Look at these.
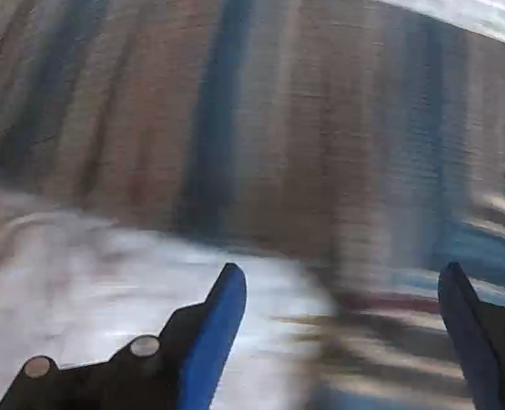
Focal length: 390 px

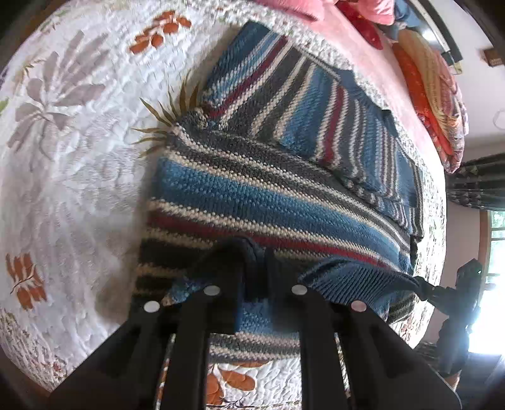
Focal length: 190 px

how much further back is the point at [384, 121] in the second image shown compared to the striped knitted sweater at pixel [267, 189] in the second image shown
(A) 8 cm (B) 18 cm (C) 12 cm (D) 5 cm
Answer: (C) 12 cm
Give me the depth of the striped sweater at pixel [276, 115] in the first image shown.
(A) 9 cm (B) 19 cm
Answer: (B) 19 cm
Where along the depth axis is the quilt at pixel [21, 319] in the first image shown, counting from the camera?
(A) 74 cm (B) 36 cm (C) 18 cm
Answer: (C) 18 cm
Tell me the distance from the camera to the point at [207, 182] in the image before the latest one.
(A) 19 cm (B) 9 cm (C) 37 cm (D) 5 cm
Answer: (A) 19 cm
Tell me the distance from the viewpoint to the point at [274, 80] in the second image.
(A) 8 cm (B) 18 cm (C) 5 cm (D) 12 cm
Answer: (B) 18 cm
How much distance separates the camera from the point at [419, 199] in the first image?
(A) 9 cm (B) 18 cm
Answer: (B) 18 cm
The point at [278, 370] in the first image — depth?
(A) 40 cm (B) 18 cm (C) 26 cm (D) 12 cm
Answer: (B) 18 cm
